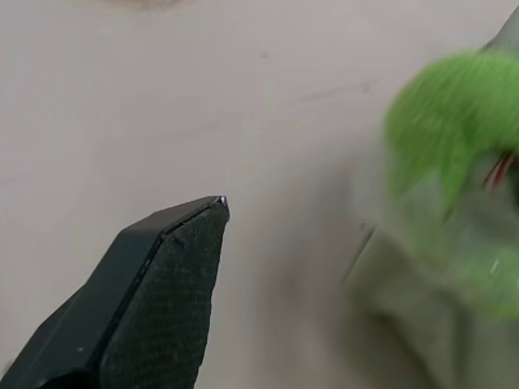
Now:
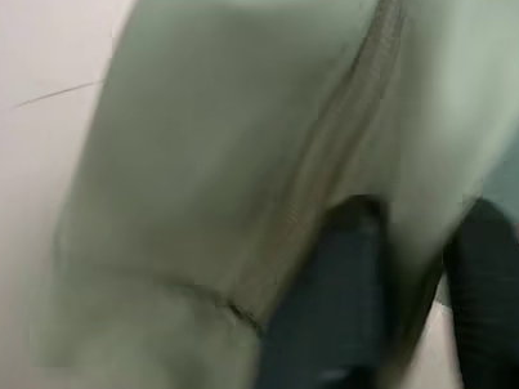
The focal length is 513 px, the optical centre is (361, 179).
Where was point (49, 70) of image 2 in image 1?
[302, 73]
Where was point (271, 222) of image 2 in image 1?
out of view
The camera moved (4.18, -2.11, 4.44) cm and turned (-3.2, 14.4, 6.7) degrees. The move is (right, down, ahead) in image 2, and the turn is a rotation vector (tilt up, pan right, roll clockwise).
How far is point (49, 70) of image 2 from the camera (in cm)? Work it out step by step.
Match in image 1: (302, 73)
Lens distortion: too large to triangulate
Depth ≈ 29.5 cm
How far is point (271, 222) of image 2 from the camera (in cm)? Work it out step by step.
Match in image 1: out of view, so can't triangulate
Depth ≈ 10.8 cm
